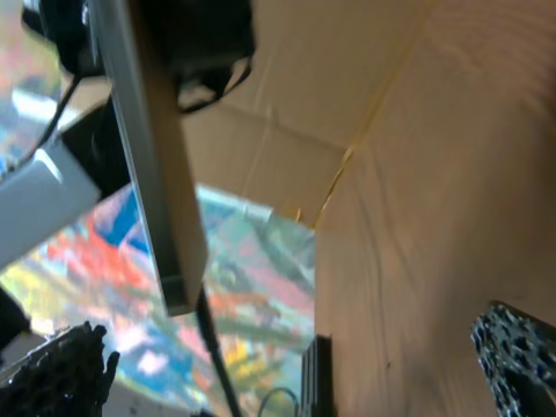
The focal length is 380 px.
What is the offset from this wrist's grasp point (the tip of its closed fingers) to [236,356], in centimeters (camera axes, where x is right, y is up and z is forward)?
(-13.1, -44.0, 111.2)

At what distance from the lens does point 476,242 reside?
308 mm

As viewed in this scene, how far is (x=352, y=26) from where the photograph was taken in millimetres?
650

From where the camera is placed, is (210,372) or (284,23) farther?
(210,372)

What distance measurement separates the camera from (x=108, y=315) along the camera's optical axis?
115.7cm

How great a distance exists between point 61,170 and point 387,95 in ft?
1.837

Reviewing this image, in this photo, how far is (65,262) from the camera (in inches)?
41.33

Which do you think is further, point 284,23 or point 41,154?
point 284,23

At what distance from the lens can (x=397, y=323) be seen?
386mm

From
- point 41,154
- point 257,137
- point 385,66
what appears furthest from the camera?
point 257,137

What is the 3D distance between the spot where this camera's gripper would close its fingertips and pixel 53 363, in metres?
0.049

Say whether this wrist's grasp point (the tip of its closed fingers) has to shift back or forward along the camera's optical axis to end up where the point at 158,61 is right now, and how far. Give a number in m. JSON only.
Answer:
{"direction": "forward", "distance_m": 0.047}

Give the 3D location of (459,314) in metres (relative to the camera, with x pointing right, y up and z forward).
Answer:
(0.145, -0.085, 0.300)

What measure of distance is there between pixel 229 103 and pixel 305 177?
0.224 meters

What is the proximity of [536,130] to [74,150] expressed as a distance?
33.8 cm

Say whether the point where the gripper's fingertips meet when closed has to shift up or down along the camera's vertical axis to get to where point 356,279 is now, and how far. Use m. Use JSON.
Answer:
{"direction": "down", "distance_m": 0.067}

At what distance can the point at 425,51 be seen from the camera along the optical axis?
55.7 centimetres

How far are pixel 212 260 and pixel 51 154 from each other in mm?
757

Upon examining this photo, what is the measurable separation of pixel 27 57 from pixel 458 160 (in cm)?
80.7

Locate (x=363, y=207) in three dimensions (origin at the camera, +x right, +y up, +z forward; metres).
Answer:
(0.136, 0.001, 0.600)

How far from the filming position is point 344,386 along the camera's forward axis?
1.500 feet

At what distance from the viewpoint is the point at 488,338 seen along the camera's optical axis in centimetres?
8.8

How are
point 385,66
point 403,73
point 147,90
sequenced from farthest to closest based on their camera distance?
point 385,66
point 403,73
point 147,90

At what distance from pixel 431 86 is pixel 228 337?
3.081 ft

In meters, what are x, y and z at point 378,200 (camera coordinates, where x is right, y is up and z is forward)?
(0.146, 0.011, 0.549)

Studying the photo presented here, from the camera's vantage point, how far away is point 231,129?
77.7 centimetres

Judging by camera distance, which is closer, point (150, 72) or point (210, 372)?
point (150, 72)
